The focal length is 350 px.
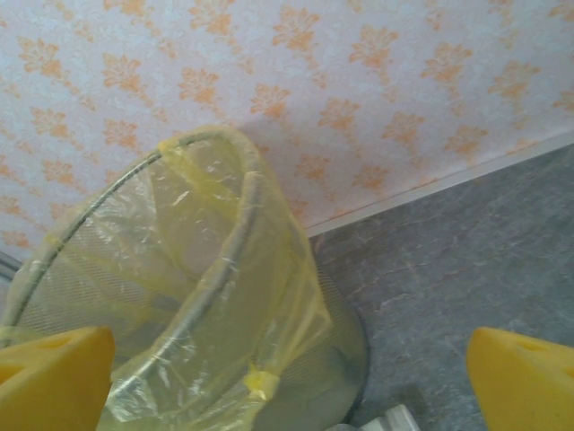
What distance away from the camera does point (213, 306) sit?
0.19 metres

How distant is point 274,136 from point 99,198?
243 millimetres

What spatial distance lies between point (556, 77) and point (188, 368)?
0.53 meters

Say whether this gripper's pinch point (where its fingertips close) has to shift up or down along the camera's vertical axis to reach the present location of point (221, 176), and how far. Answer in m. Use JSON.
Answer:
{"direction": "up", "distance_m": 0.072}

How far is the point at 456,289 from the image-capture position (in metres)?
0.41

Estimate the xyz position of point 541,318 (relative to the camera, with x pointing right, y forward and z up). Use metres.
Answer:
(0.253, 0.351, -0.107)

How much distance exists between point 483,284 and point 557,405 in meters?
0.38

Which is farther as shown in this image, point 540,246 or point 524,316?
point 540,246

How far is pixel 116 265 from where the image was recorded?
0.38m

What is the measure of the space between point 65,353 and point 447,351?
1.275 feet

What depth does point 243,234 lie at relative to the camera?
0.21 meters

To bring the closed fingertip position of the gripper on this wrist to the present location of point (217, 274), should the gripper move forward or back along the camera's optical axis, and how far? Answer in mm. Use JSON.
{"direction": "forward", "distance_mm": 103}

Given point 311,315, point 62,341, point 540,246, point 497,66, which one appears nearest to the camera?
point 62,341

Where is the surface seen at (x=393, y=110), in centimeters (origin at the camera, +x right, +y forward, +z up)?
(13.8, 47.2, 13.7)

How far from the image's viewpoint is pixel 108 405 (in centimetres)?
18.1

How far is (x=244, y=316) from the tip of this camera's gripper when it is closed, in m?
0.12

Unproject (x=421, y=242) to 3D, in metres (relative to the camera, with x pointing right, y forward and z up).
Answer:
(0.178, 0.475, -0.041)

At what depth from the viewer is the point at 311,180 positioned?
1.831 feet

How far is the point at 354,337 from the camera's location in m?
0.39

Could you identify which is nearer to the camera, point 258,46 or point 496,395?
point 496,395

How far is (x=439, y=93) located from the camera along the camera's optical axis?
453 mm

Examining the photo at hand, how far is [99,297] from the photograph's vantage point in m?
0.36

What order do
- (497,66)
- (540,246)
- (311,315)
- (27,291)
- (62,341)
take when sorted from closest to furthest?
(62,341) < (311,315) < (27,291) < (540,246) < (497,66)

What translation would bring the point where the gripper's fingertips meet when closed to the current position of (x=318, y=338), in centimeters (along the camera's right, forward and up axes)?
(1.9, 15.0, -5.3)

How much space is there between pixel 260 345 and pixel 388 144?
0.38m

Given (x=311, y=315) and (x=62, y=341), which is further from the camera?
(x=311, y=315)

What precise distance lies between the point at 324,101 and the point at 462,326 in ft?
1.04
